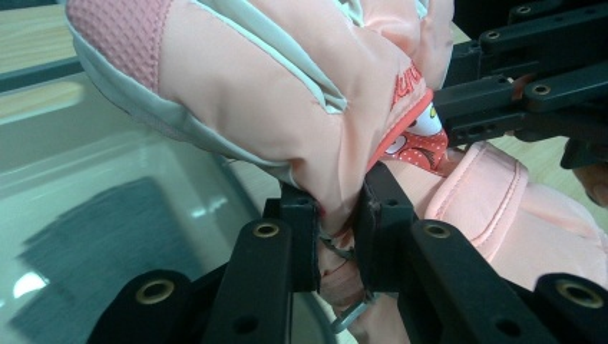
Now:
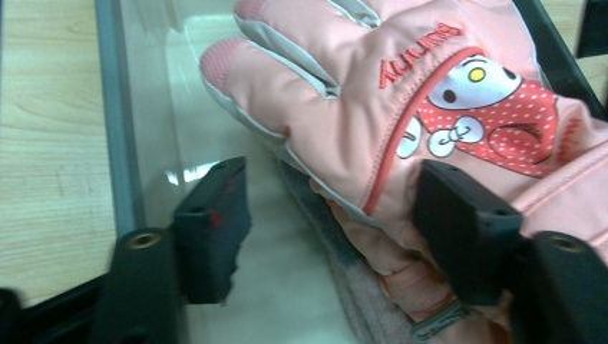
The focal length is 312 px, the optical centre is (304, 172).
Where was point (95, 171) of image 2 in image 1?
out of view
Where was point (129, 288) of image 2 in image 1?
on the gripper
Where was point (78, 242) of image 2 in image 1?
out of view
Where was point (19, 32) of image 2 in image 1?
out of view
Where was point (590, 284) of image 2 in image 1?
on the gripper
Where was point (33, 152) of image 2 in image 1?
out of view
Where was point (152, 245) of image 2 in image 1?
on the gripper
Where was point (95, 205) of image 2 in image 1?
out of view
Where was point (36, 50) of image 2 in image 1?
out of view
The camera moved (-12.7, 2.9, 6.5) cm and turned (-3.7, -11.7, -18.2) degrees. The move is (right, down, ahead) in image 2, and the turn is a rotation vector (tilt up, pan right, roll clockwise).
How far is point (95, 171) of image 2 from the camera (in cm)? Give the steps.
Match in image 1: out of view, so can't triangulate
Estimated depth ≈ 16.6 cm
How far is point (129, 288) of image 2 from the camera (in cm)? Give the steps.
Match in image 1: it moves with the camera, so can't triangulate
Estimated depth ≈ 5.2 cm
